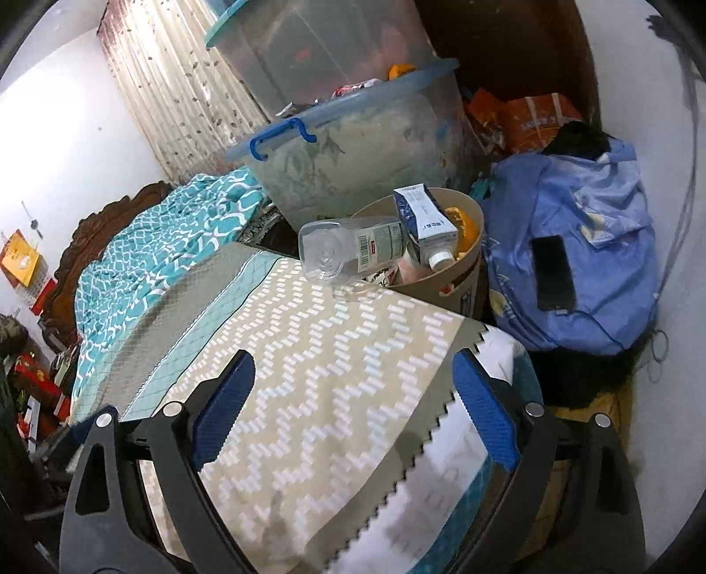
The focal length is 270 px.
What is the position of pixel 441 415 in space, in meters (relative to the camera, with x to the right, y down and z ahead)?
(0.058, 0.085, 0.153)

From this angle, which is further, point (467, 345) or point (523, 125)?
point (523, 125)

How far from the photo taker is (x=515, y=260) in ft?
1.509

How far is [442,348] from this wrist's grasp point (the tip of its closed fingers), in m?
0.089

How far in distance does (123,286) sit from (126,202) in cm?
122.5

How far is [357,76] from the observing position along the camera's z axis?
0.374 metres

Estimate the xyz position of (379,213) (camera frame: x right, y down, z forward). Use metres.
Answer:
(0.045, -0.114, 0.441)

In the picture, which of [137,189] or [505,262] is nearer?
[505,262]

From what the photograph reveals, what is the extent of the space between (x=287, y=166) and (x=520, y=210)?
51.6 centimetres

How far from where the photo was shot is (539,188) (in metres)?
0.499

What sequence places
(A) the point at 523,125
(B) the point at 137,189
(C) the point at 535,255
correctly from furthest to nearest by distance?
(B) the point at 137,189
(A) the point at 523,125
(C) the point at 535,255

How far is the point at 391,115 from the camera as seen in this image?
0.350 meters

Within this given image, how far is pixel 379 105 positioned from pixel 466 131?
19.33 inches

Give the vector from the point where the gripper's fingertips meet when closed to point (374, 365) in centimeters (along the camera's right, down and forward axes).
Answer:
(1.6, 2.8, 7.4)

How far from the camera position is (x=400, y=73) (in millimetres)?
350

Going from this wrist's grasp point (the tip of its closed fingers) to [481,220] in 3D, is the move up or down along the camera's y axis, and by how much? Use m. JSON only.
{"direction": "up", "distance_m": 0.111}

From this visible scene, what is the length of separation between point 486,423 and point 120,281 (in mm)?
1742

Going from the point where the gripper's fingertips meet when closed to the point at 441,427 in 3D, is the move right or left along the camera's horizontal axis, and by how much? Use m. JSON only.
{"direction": "right", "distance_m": 0.055}

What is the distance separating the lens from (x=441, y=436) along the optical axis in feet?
0.467

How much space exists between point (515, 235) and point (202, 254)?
0.739 meters

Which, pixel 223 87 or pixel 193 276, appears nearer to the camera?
pixel 193 276

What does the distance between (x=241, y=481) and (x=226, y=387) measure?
0.155 meters

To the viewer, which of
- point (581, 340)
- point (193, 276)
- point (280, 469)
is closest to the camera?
point (280, 469)

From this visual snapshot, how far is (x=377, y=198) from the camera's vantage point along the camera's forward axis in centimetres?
48.0

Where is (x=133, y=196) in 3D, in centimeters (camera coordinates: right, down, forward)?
(-195.8, -77.2, 175.6)

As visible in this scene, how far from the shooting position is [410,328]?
213 millimetres

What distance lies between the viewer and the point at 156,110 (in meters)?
1.375
